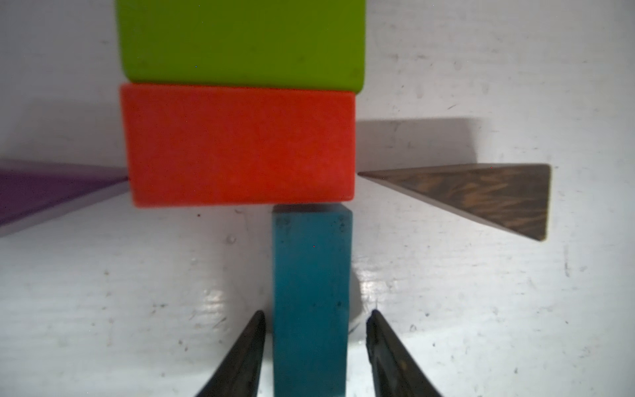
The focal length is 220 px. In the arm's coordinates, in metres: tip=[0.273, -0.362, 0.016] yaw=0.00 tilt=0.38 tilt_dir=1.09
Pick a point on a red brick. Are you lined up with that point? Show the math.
Red brick: pixel (236, 144)
Where the gripper would land: (316, 320)
Gap right in the image: about -0.026 m
Gap up in the image: about 0.067 m
Image right, in the arm's axes = (cos(yaw), sin(yaw)) = (cos(0.00), sin(0.00)) = (1.000, 0.000)
Image up, in the arm's axes = (-sin(yaw), cos(yaw)) = (0.000, 1.000)
Move = gap right * image right + gap up * image up = -0.026 * (1.000, 0.000) + 0.067 * (0.000, 1.000) = (-0.026, 0.067) m
Goal = tip + move = (0.273, -0.362) + (-0.026, 0.067) = (0.247, -0.295) m
Length of the move = sqrt((-0.026)^2 + 0.067^2) = 0.072 m
Lined up (within 0.02 m)? 0.072 >= 0.02, so no
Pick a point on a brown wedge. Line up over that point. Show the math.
Brown wedge: pixel (481, 196)
Where the gripper would land: (316, 320)
Gap right in the image: about 0.049 m
Gap up in the image: about 0.052 m
Image right, in the arm's axes = (cos(yaw), sin(yaw)) = (cos(0.00), sin(0.00)) = (1.000, 0.000)
Image up, in the arm's axes = (-sin(yaw), cos(yaw)) = (0.000, 1.000)
Move = gap right * image right + gap up * image up = 0.049 * (1.000, 0.000) + 0.052 * (0.000, 1.000) = (0.049, 0.052) m
Goal = tip + move = (0.273, -0.362) + (0.049, 0.052) = (0.322, -0.310) m
Length of the move = sqrt(0.049^2 + 0.052^2) = 0.071 m
Lined up to begin with (within 0.02 m)? 0.071 >= 0.02, so no
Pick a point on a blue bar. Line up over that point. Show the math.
Blue bar: pixel (311, 275)
Where the gripper would land: (316, 320)
Gap right in the image: about -0.004 m
Gap up in the image: about 0.025 m
Image right, in the arm's axes = (cos(yaw), sin(yaw)) = (cos(0.00), sin(0.00)) = (1.000, 0.000)
Image up, in the arm's axes = (-sin(yaw), cos(yaw)) = (0.000, 1.000)
Move = gap right * image right + gap up * image up = -0.004 * (1.000, 0.000) + 0.025 * (0.000, 1.000) = (-0.004, 0.025) m
Goal = tip + move = (0.273, -0.362) + (-0.004, 0.025) = (0.269, -0.337) m
Length of the move = sqrt((-0.004)^2 + 0.025^2) = 0.025 m
Lined up to begin with (within 0.02 m)? 0.025 >= 0.02, so no
